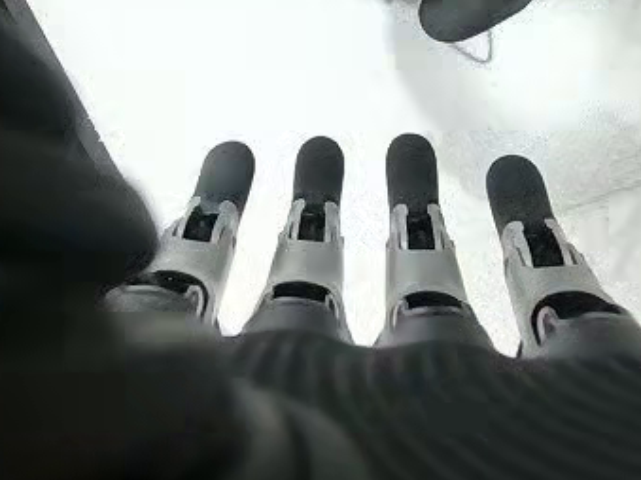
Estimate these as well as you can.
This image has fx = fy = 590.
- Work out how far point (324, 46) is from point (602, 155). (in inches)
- About 8.4 inches.
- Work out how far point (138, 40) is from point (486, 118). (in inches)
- About 11.4 inches.
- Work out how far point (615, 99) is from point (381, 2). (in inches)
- About 6.9 inches.
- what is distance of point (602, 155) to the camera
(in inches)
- About 16.2 inches.
